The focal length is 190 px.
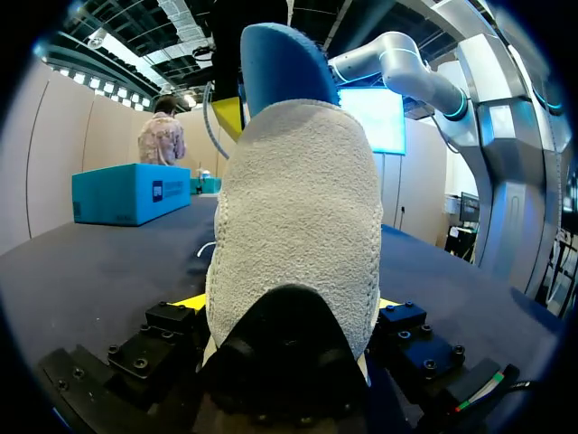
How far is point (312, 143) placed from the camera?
3.12 inches

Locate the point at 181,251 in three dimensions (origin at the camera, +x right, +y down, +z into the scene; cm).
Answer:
(-15.1, 4.3, 24.0)

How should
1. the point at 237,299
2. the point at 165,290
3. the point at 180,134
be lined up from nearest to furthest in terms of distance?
1. the point at 237,299
2. the point at 165,290
3. the point at 180,134

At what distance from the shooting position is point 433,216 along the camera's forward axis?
214.7 centimetres

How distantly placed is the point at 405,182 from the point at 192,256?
2547 millimetres

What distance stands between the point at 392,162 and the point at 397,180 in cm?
24.0

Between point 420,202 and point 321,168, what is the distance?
107.54 inches

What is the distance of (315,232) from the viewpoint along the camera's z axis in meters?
0.07

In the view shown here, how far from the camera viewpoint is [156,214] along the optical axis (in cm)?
41.6

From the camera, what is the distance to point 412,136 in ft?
6.37

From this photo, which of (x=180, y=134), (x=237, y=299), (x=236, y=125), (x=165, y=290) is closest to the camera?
(x=237, y=299)

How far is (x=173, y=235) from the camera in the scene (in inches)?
12.07

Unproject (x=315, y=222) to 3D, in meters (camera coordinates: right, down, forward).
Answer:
(0.011, 0.001, 0.071)

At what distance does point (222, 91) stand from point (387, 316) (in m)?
0.19

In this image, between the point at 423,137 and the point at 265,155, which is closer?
the point at 265,155

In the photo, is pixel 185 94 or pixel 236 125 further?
pixel 185 94

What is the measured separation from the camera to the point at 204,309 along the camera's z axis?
0.293 ft

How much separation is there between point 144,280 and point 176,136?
1.39 meters

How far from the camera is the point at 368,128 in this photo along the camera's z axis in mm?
1441

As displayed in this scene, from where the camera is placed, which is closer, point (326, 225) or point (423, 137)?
point (326, 225)

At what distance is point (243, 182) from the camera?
78 millimetres

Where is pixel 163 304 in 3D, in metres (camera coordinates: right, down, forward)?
(-0.066, 0.044, 0.080)

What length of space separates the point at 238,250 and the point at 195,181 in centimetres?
187.0
